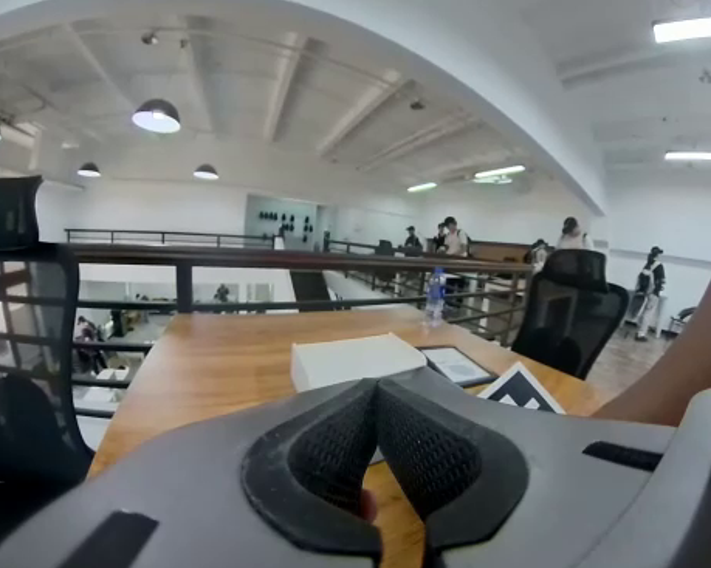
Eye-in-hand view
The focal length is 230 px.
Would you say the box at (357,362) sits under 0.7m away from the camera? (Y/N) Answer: Y
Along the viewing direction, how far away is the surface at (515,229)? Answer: 4.55m
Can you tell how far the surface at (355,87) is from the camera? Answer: 3.11m
